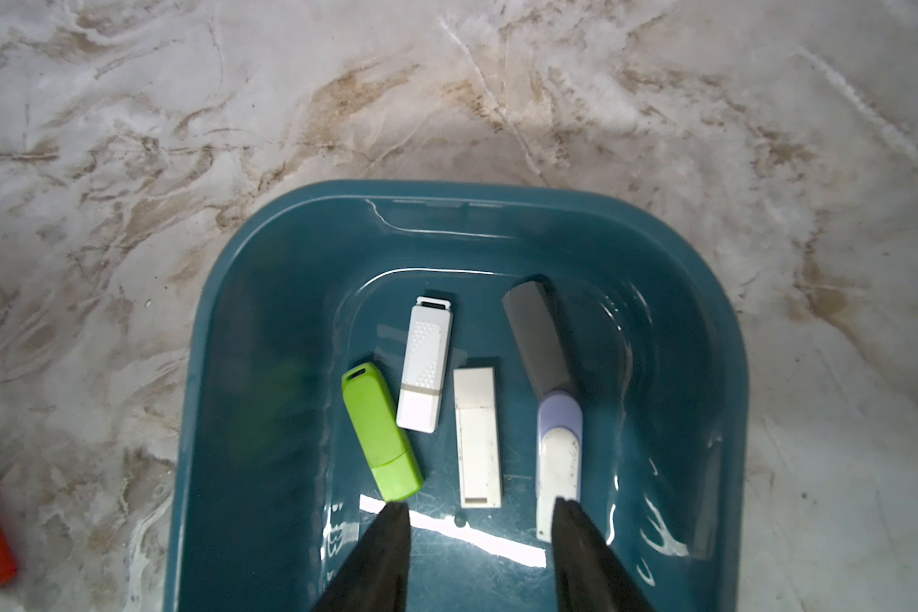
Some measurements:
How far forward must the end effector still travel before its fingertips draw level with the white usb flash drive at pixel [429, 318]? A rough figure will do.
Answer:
around 3in
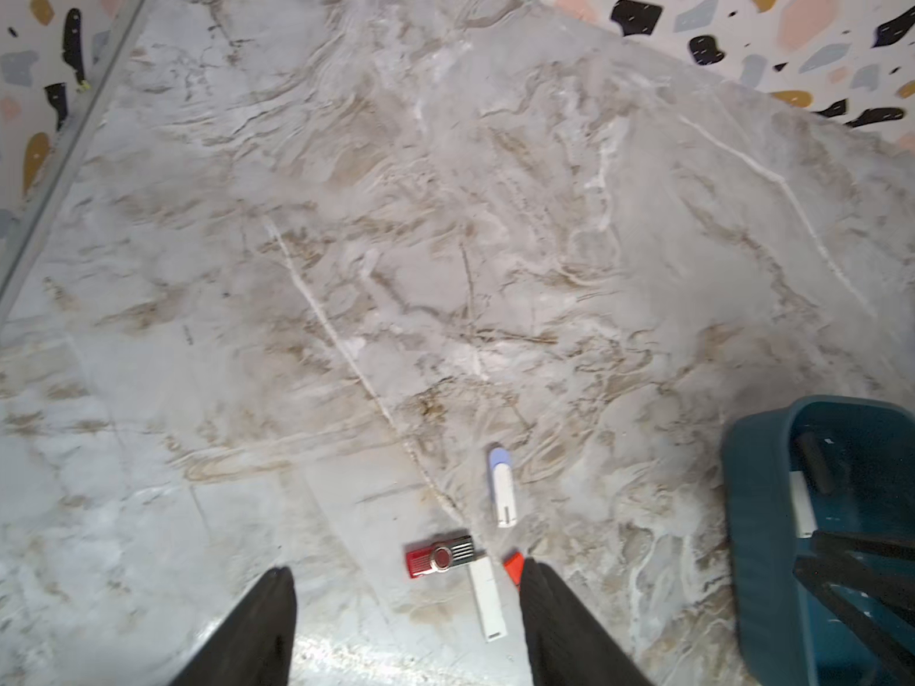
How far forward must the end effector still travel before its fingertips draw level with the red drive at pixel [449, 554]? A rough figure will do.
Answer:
around 6in
